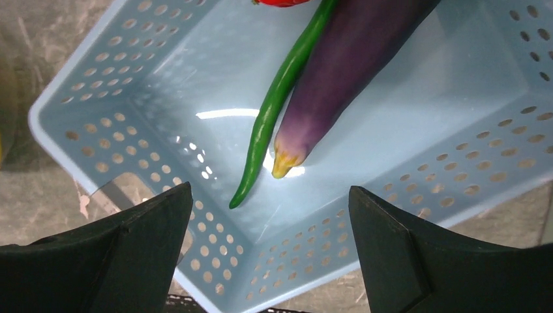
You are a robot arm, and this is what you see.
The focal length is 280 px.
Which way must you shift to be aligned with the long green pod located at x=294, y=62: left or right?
Hmm, right.

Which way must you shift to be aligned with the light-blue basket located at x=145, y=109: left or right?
Hmm, left.

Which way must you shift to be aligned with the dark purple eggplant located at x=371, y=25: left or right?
Hmm, right.

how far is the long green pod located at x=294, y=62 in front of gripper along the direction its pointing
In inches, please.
Looks like 4.1 in.

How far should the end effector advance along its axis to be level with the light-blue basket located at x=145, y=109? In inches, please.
Roughly 4.6 in.

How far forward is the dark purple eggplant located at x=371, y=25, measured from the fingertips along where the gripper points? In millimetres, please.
86 mm in the pointing direction.

